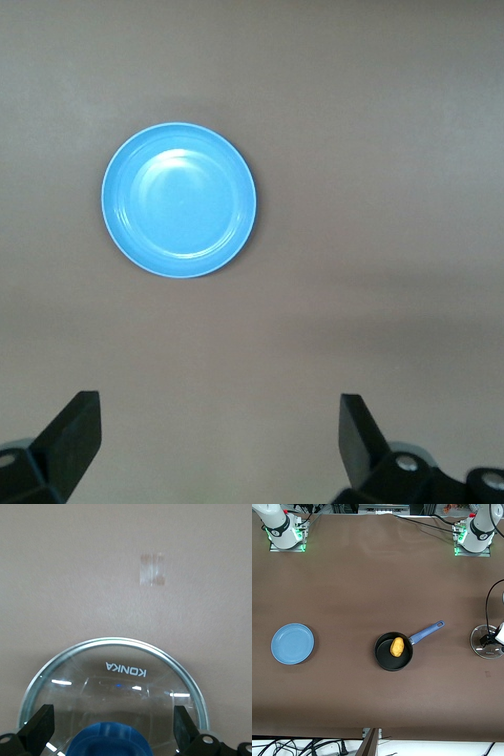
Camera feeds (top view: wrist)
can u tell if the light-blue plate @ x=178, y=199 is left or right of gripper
From what I can see, left.
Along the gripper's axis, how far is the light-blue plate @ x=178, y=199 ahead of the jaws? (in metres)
That'd be 0.386 m.
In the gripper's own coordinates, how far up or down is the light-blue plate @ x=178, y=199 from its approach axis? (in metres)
Around 0.087 m up, I think.
